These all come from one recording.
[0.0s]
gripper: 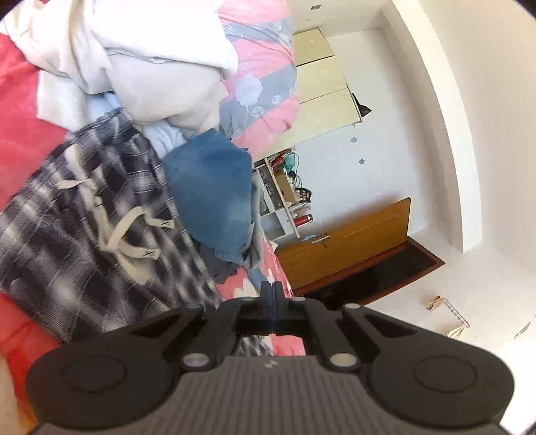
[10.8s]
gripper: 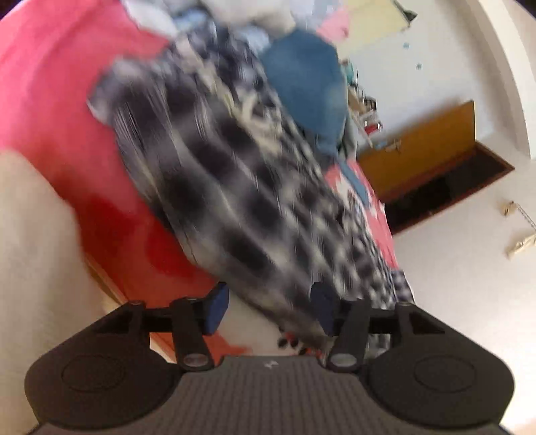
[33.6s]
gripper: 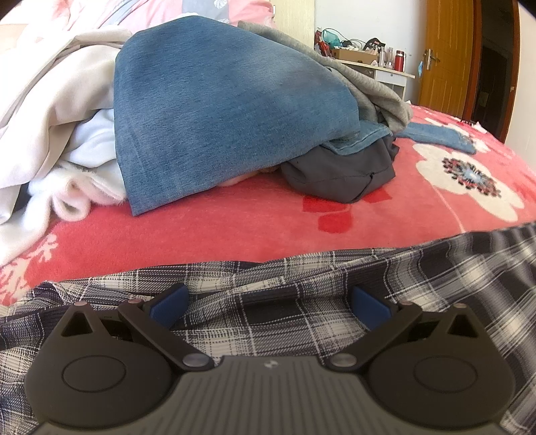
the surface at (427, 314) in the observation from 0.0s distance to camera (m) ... 1.8
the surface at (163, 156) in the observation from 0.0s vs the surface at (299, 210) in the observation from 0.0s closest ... surface at (163, 156) in the observation from 0.0s
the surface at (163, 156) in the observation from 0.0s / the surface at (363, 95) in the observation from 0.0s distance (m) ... 2.8
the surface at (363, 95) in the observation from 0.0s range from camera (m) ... 2.4
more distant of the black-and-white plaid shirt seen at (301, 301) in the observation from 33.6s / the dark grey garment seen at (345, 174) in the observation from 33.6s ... dark grey garment
